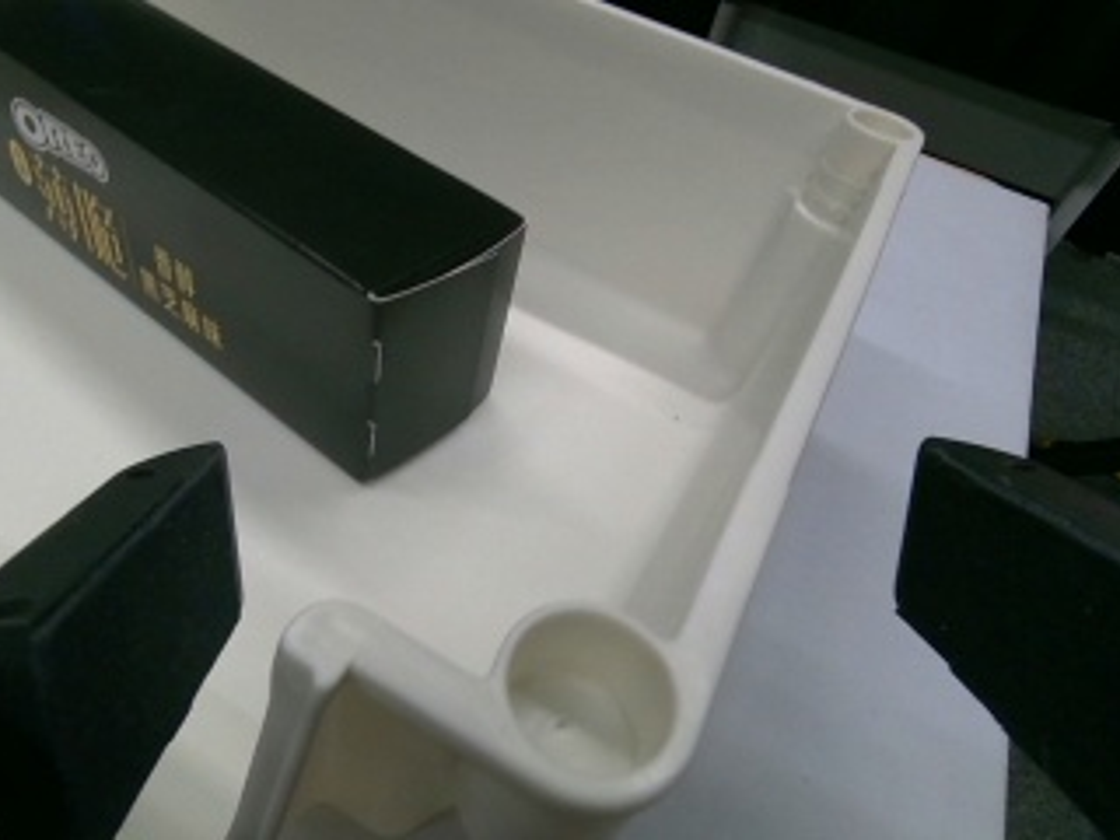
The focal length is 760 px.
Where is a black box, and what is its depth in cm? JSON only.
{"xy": [299, 246], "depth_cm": 14.8}
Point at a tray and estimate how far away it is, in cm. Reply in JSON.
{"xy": [495, 600], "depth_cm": 16.8}
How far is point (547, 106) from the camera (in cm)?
22.8
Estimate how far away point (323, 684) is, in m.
0.065
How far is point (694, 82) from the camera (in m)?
0.205
